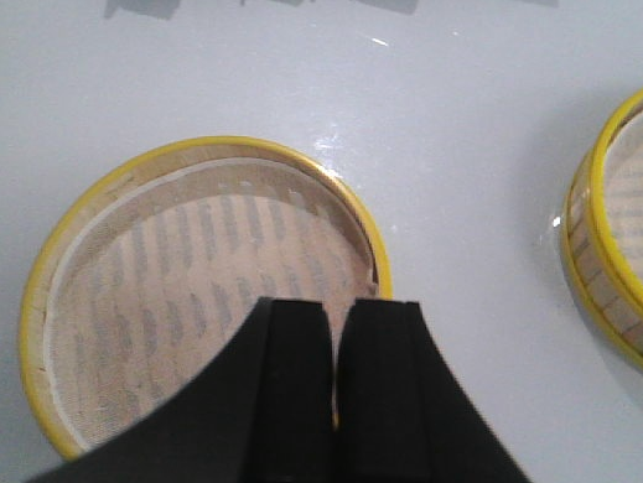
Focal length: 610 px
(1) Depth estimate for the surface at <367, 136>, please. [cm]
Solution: 47.0 centimeters
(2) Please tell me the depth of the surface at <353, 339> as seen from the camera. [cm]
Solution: 10.4 centimeters
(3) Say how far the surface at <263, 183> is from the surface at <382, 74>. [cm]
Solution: 14.4 centimeters
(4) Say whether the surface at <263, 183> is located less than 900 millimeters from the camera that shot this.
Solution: yes
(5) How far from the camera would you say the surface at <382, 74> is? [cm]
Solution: 48.9 centimeters
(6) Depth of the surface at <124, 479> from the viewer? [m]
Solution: 0.067 meters
